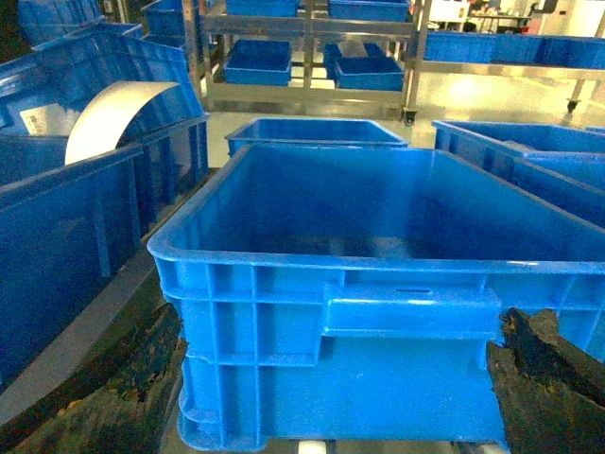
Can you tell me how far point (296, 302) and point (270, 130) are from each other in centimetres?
84.0

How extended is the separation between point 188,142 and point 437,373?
784 mm

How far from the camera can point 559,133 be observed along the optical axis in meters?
0.992

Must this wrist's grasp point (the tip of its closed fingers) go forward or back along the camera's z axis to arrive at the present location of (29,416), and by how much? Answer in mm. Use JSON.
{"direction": "back", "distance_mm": 35}

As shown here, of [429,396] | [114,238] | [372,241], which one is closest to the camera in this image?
[429,396]

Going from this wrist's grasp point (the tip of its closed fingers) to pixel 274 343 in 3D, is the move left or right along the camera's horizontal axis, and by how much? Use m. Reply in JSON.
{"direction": "left", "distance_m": 0.032}

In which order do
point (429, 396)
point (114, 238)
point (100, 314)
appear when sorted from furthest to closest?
point (114, 238) > point (100, 314) > point (429, 396)

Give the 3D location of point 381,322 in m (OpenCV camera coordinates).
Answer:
(0.041, 0.050, 0.221)

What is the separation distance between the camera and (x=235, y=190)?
45.7 centimetres

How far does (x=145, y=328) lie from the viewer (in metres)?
0.090

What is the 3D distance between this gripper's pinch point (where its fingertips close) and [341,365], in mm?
168

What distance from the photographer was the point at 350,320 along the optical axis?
0.222m

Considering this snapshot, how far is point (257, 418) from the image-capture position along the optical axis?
10.58 inches

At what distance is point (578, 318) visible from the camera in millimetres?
242

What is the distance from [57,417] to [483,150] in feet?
2.569

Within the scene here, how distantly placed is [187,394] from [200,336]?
5.5 cm

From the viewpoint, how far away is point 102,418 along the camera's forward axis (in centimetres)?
6.7

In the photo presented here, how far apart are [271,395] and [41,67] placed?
0.622 metres

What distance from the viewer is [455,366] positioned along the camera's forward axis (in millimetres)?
256

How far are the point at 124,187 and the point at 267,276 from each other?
41.0 centimetres

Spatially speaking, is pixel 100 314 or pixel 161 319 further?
pixel 100 314

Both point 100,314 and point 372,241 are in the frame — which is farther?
point 372,241

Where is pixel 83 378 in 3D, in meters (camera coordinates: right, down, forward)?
(-0.045, 0.028, 0.075)

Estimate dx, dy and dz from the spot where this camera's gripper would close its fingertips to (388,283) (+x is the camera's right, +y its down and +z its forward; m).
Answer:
(0.037, 0.005, 0.126)

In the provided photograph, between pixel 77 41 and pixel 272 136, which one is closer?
pixel 77 41

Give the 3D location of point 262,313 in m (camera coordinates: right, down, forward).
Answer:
(-0.030, 0.048, 0.237)

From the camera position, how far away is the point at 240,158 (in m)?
0.505
